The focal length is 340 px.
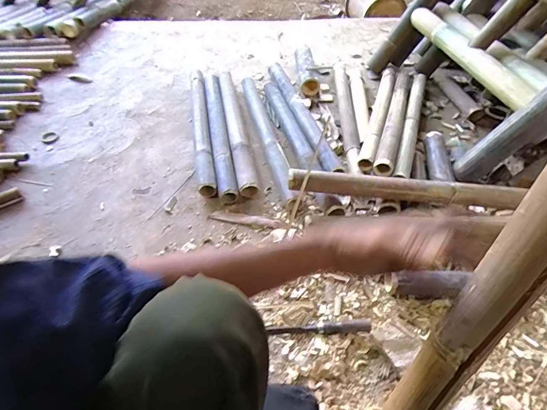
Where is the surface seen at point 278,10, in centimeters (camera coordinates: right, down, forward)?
(2.8, -129.9, 225.2)

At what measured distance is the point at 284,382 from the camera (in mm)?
654

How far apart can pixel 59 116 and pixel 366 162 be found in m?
1.08

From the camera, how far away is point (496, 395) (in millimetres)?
643

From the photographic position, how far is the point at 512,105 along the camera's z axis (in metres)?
0.89

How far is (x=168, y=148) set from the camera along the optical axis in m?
1.07

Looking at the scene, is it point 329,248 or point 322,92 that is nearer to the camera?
point 329,248

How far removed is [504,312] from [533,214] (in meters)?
0.10

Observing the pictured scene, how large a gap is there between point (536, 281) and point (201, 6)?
8.606 ft

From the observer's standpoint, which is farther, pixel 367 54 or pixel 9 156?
pixel 367 54

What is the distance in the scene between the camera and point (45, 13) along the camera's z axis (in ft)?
5.10

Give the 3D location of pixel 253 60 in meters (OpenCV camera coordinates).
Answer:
(-0.086, -0.618, 1.438)

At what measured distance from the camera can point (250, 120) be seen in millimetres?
1164

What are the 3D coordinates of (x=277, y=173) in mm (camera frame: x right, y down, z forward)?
(10, -90, 962)

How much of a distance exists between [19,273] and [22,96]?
1338 mm

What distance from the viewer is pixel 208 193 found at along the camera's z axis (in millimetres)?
933

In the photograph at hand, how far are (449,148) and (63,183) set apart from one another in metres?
1.18

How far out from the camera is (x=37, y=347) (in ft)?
0.66

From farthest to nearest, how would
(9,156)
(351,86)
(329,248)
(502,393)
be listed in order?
(351,86)
(9,156)
(502,393)
(329,248)

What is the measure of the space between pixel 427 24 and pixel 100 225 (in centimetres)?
120.4

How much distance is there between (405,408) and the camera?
0.42 metres

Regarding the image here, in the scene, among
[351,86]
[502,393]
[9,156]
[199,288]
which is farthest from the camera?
[351,86]

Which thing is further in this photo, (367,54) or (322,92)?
(367,54)
